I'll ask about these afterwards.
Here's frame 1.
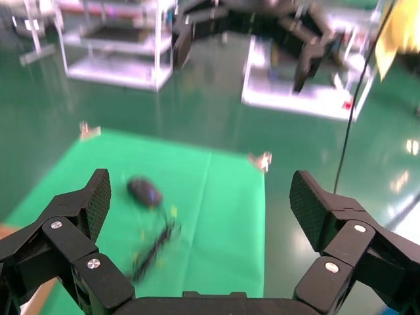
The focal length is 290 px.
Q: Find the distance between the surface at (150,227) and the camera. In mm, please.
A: Roughly 628 millimeters from the viewpoint.
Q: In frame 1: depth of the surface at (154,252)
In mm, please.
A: 577 millimeters.
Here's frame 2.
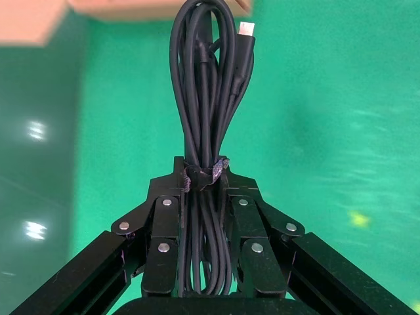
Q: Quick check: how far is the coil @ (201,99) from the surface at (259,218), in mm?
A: Roughly 63 millimeters in a straight line.
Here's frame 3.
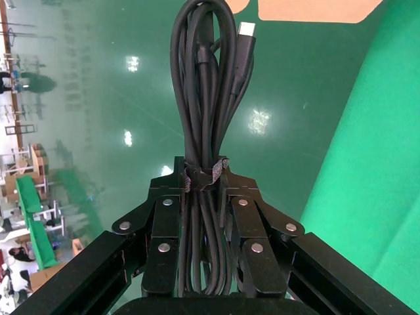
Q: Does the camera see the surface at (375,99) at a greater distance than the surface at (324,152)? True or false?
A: false
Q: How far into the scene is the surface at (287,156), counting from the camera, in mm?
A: Maybe 496 millimeters.
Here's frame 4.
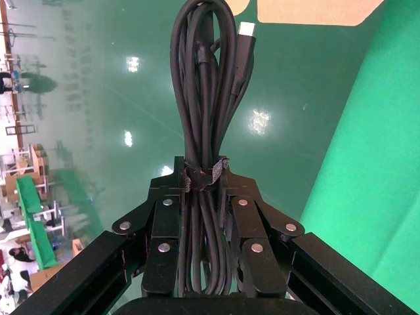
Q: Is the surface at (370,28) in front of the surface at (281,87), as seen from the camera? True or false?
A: true
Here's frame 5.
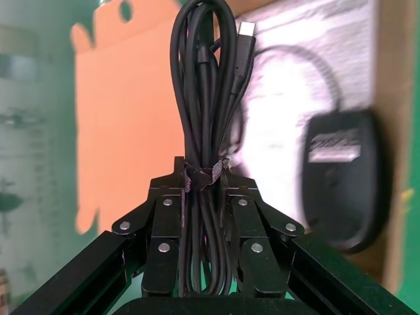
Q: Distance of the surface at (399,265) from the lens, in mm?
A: I'd estimate 199 millimeters.
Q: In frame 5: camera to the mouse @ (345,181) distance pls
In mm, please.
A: Around 197 millimeters.
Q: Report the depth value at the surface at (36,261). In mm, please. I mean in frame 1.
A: It's about 92 millimeters away.
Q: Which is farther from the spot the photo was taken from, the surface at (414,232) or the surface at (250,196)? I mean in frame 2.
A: The more distant is the surface at (414,232).
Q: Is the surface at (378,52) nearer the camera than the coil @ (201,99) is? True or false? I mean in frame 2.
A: false
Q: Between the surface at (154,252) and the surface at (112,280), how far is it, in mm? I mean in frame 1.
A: roughly 533 millimeters
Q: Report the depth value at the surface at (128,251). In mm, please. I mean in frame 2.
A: Roughly 101 millimeters.
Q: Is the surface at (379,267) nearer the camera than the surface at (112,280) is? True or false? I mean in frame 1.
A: false
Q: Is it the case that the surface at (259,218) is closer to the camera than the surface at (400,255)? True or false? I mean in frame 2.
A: true
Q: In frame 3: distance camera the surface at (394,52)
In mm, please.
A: 358 millimeters.
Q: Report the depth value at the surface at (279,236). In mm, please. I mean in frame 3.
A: 109 millimeters from the camera.
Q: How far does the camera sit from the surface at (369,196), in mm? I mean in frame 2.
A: Roughly 262 millimeters.
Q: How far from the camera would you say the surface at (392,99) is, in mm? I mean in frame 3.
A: Somewhere near 368 millimeters.
